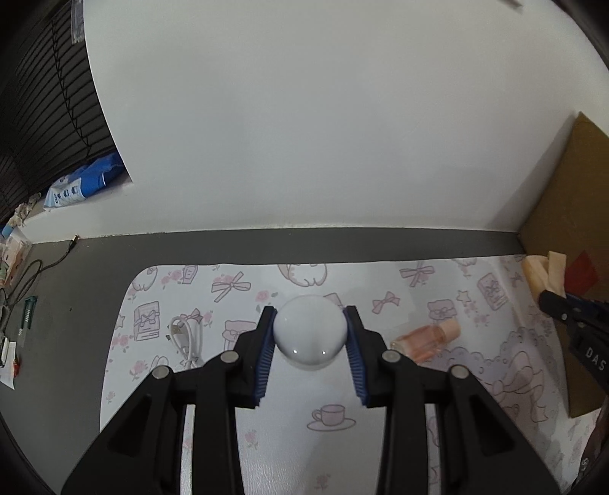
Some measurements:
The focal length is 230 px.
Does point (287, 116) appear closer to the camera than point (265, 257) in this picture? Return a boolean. True
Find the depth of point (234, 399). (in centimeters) 6.3 centimetres
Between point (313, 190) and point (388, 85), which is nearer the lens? Point (388, 85)
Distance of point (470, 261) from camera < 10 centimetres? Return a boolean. False
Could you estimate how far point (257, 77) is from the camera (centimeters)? 13.3 centimetres
